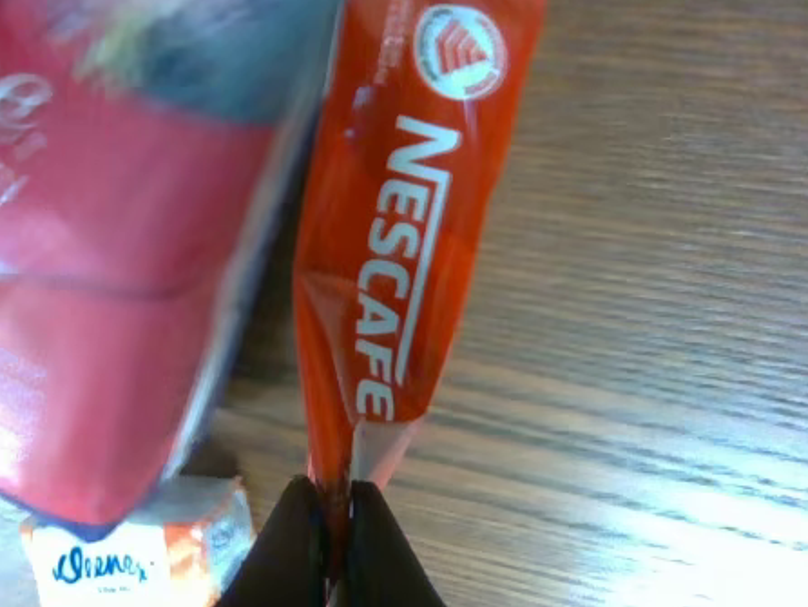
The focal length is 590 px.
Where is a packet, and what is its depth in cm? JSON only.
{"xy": [439, 31], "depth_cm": 11.3}
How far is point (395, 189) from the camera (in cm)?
11.8
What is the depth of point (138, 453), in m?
0.105
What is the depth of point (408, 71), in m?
0.113
